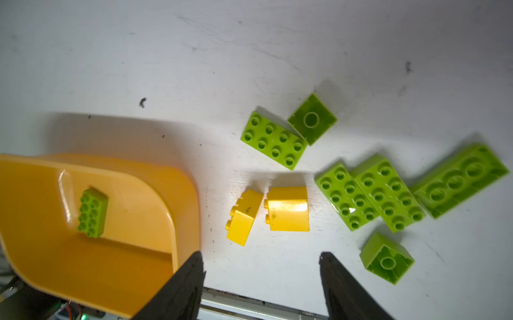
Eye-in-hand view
the small lime-green square brick at [93, 199] width (real) - 35 mm
the yellow lego at [286, 202] grasp width - 38 mm
the small lime-green square brick at [93, 199] max extent - 68 mm
estimated depth of the small lime-green square brick at [93, 199] - 245 mm
